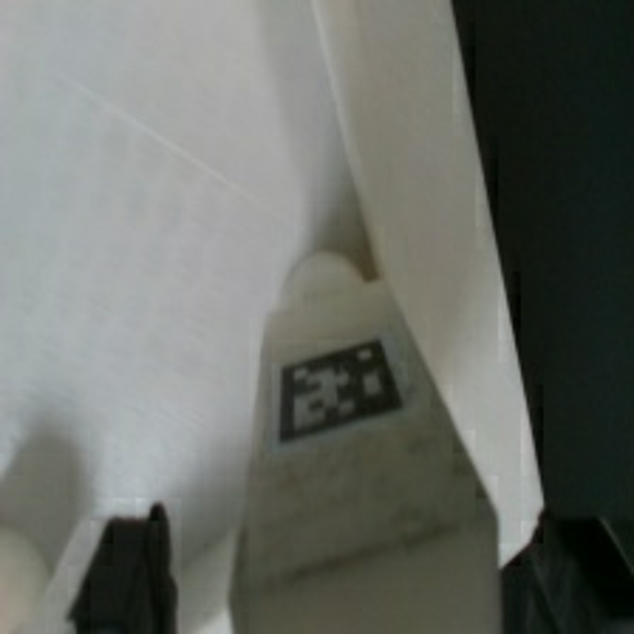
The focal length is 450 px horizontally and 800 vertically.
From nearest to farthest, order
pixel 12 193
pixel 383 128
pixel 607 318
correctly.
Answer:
pixel 383 128
pixel 12 193
pixel 607 318

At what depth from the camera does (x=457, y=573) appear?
0.052 meters

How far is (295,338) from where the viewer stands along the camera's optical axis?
0.325 feet

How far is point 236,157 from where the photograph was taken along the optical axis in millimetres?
129

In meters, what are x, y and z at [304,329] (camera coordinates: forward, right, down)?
(0.102, -0.004, 0.002)

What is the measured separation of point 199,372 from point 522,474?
95 mm

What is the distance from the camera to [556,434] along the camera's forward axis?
15.1cm

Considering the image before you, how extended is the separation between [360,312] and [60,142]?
0.089 meters

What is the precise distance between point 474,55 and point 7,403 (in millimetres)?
151

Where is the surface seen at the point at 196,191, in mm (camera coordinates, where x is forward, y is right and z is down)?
(130, -36, -20)

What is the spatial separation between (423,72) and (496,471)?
0.207ft

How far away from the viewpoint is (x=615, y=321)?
0.483 ft

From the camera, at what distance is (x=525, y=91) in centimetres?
13.4

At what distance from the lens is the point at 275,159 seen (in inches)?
5.13

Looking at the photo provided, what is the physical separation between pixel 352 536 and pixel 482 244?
2.83 inches

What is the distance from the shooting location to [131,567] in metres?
0.070

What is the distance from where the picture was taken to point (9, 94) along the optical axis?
4.83 inches

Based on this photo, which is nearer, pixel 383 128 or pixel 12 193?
pixel 383 128

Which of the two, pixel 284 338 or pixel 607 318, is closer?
pixel 284 338

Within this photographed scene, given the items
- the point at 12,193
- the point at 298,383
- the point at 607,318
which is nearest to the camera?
the point at 298,383

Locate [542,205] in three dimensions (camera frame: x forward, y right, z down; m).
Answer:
(0.139, 0.068, -0.019)

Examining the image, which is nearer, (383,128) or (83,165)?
(383,128)

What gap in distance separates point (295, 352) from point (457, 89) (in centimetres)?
5.2
